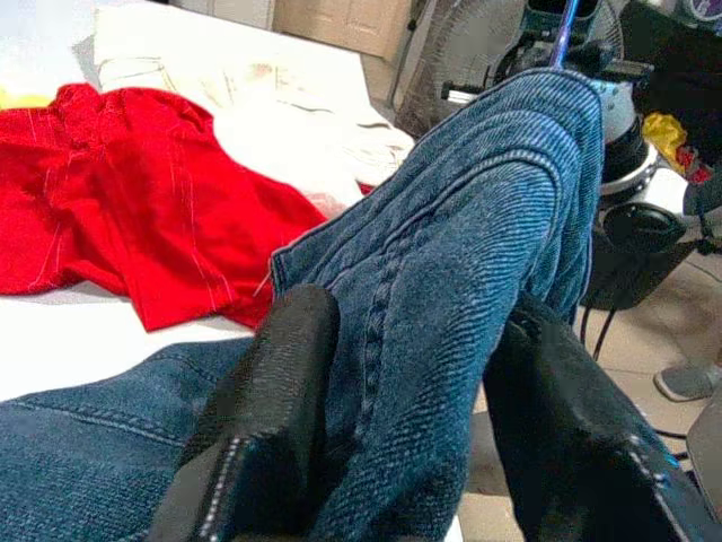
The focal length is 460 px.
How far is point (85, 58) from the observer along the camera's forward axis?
657 mm

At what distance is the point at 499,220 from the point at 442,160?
0.041 metres

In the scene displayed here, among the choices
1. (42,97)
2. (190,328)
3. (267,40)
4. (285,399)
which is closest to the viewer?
(285,399)

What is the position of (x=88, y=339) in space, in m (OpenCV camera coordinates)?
(-0.205, 0.051, 0.340)

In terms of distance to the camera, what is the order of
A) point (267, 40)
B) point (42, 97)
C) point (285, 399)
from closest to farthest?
point (285, 399)
point (42, 97)
point (267, 40)

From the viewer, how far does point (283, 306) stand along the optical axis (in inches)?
3.36

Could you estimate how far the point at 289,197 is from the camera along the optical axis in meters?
0.451

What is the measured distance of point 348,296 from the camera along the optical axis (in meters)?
0.121

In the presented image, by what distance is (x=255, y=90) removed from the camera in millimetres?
593

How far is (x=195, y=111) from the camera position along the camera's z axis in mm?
498

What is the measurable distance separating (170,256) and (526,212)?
14.02 inches

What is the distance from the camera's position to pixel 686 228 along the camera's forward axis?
386 mm

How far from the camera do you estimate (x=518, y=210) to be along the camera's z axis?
7.7cm

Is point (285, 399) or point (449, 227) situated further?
point (449, 227)

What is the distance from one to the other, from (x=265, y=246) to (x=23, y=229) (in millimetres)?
202

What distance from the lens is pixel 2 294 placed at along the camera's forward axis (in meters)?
0.347

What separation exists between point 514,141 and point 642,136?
0.358 metres

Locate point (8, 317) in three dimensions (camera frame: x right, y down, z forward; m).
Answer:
(-0.263, 0.035, 0.337)

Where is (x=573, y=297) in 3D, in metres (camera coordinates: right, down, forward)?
(0.059, 0.007, 0.127)

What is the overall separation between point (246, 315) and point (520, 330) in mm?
331

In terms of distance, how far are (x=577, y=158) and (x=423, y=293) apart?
0.044 metres

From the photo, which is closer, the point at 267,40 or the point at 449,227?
the point at 449,227

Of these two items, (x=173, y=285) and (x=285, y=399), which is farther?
(x=173, y=285)
